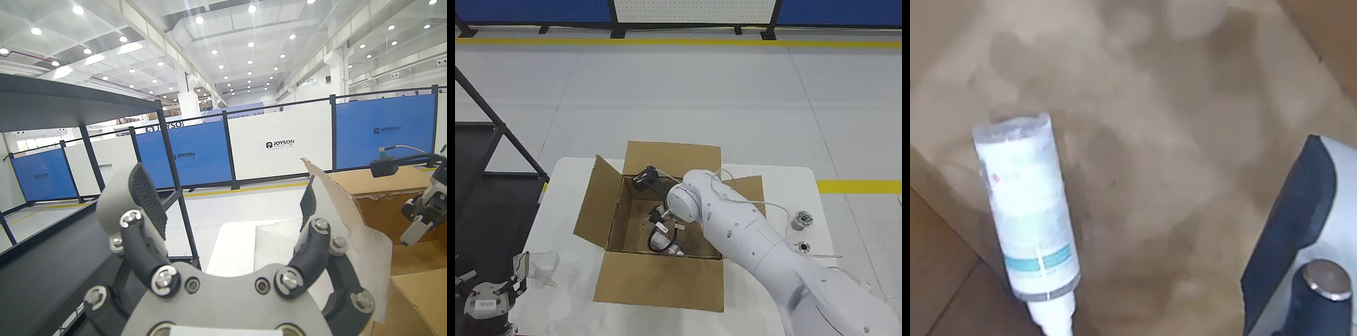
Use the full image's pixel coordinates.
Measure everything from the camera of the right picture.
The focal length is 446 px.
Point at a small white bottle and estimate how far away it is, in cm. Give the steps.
Position in the image: (1025, 207)
Endpoints: (999, 246), (1072, 229)
Size in pixels = √((1072 − 999)² + (246 − 229)²) = 75 px
True size ≈ 3.7 cm
Distance = focal length × true size / size in pixels = 446 × 3.7 / 75 = 22.0 cm
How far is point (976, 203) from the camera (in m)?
0.263
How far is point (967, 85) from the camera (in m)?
0.245
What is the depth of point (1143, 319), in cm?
27.3
